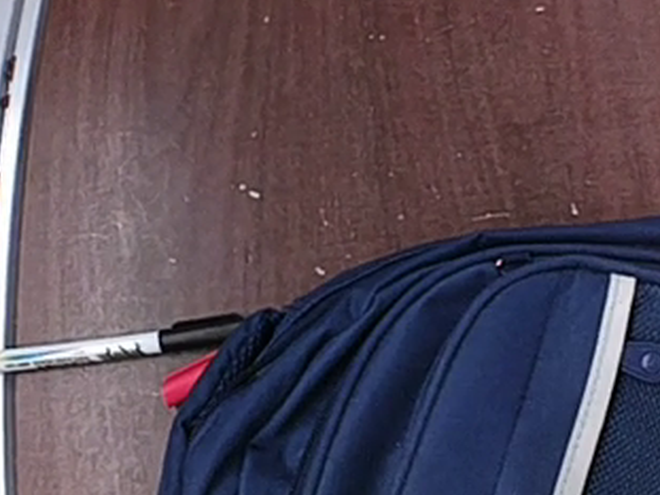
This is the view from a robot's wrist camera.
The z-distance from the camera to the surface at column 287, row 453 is 26 centimetres.
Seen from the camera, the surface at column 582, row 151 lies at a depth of 36 centimetres.
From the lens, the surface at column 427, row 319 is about 26 centimetres away.
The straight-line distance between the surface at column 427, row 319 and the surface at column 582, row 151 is 16 centimetres.
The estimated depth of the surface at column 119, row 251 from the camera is 35 centimetres.
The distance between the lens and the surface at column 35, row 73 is 38 centimetres.
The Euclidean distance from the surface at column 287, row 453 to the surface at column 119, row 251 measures 14 centimetres.
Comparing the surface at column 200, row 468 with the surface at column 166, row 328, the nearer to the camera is the surface at column 200, row 468.
